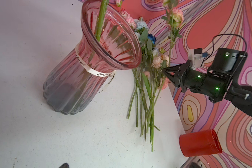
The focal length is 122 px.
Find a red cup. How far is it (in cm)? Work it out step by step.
Pixel: (199, 142)
Edges: (180, 147), (219, 140)
Apparent span = √((219 − 180)² + (147 − 140)²) = 40 px
Actual span ≈ 18.6 cm
Depth = focal length × actual span / apparent span = 122 × 18.6 / 40 = 56.7 cm
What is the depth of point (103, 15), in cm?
17.0
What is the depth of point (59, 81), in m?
0.221
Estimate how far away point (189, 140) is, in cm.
59.3
